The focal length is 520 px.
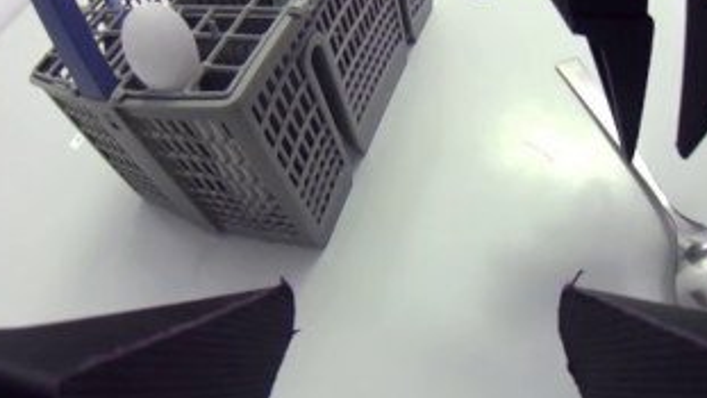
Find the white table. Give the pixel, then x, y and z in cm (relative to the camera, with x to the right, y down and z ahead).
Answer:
(398,226), at (2.4, 1.4, 27.0)

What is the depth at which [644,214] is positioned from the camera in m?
0.236

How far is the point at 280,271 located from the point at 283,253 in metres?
0.011

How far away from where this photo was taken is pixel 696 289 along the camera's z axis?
8.04 inches

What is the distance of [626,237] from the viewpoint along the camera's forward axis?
0.233m

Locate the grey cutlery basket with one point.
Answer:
[253,64]

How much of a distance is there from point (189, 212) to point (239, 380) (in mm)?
200

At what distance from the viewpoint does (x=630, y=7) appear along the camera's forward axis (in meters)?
0.152

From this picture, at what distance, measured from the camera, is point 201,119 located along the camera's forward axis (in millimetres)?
187

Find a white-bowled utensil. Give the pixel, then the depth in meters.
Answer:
(162, 44), 0.171 meters

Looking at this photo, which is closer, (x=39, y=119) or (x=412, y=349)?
(x=412, y=349)

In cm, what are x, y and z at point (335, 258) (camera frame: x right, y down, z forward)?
(-1.0, 3.1, 26.9)

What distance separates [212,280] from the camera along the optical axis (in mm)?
280

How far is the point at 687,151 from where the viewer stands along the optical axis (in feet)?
0.629

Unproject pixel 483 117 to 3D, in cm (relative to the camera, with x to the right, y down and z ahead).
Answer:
(7.6, -4.8, 29.5)

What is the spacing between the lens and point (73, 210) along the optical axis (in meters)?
0.339

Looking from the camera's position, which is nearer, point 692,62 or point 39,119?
point 692,62

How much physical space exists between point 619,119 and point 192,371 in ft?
0.601

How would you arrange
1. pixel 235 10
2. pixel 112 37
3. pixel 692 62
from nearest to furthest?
pixel 692 62 → pixel 235 10 → pixel 112 37
